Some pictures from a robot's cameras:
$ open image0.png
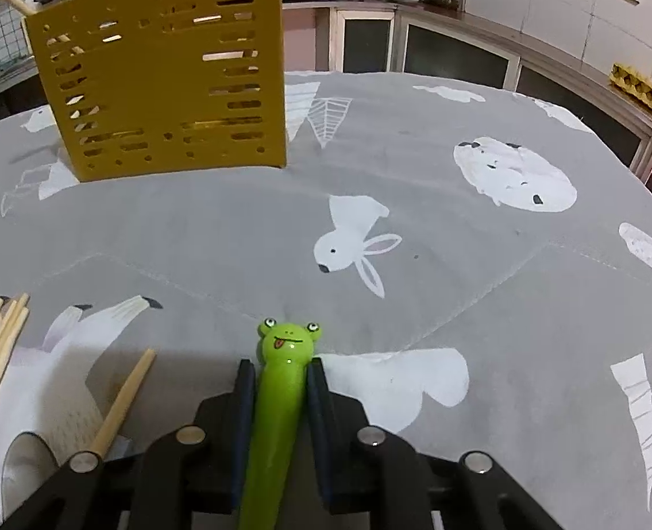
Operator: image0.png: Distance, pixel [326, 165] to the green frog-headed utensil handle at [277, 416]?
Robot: 16.0 cm.
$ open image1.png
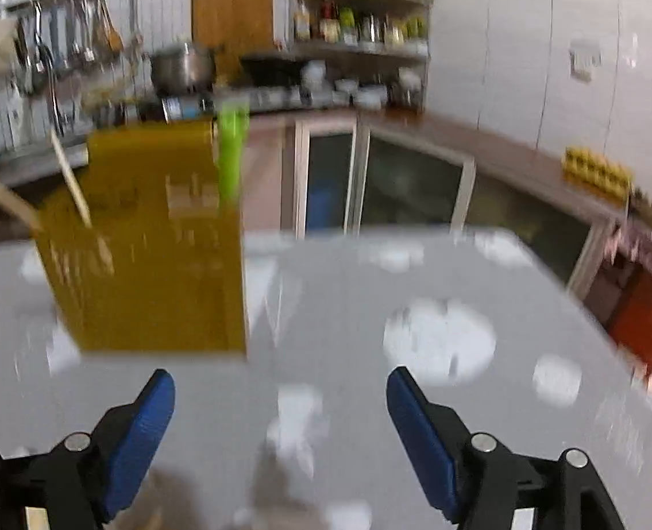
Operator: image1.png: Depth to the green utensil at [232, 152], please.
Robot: 25.3 cm.
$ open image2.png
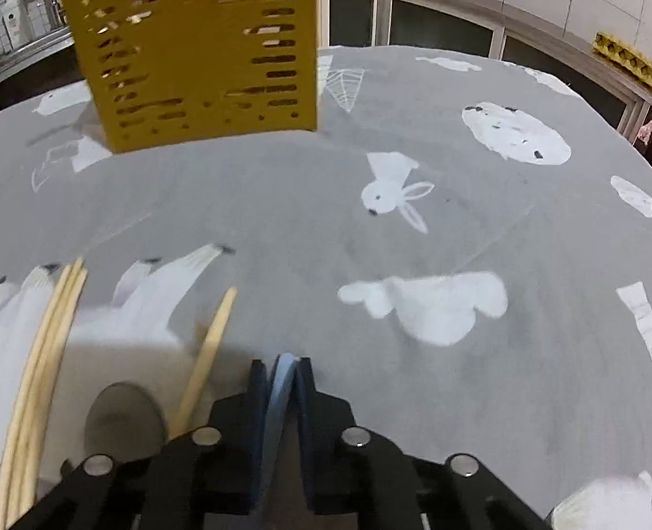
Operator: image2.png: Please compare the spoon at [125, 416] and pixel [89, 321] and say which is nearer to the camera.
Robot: The spoon at [125, 416].
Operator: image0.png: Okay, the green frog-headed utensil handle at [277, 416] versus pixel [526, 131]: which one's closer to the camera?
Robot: The green frog-headed utensil handle at [277, 416].
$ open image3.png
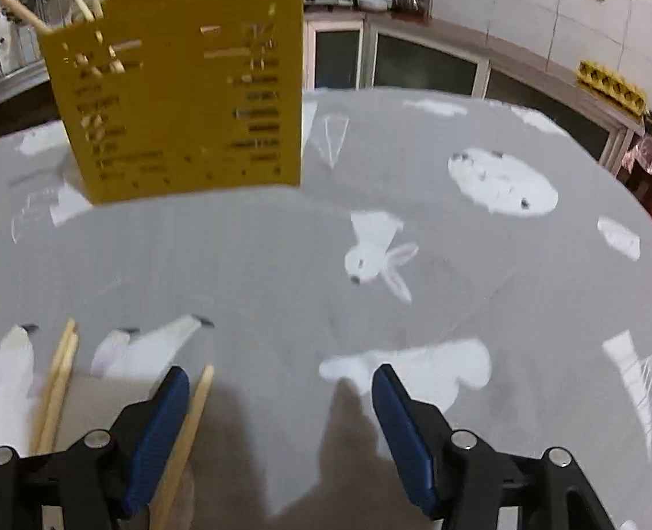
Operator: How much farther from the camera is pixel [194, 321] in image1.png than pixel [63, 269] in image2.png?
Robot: 10.0 cm.
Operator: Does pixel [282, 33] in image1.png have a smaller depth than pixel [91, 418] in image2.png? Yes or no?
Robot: No.
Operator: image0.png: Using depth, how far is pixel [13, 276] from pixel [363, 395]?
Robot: 19.4 cm.
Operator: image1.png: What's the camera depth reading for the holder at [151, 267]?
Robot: 21.6 cm.
